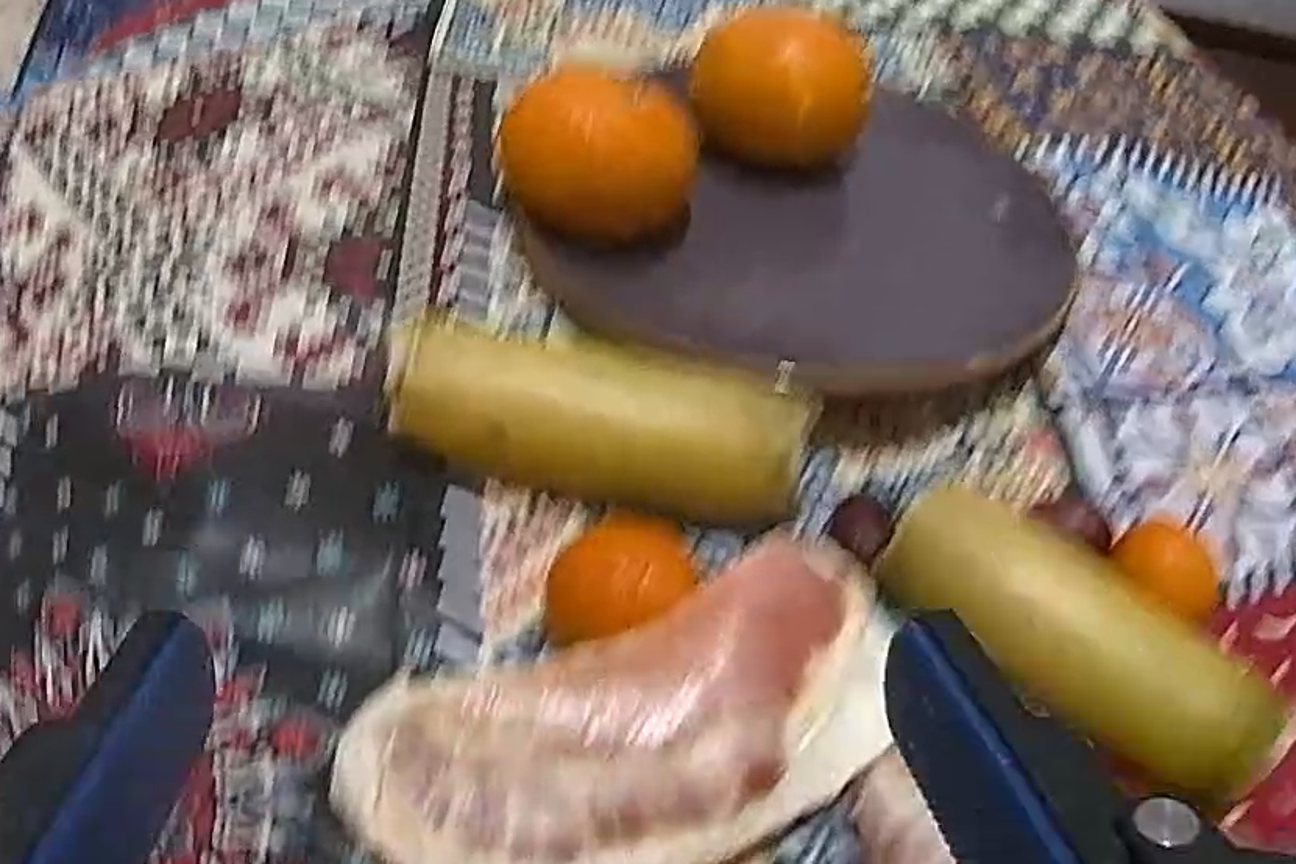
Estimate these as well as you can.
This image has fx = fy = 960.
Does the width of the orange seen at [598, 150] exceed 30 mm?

yes

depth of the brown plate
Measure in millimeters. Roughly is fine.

302 mm

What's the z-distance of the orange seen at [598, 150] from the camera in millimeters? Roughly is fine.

279 mm

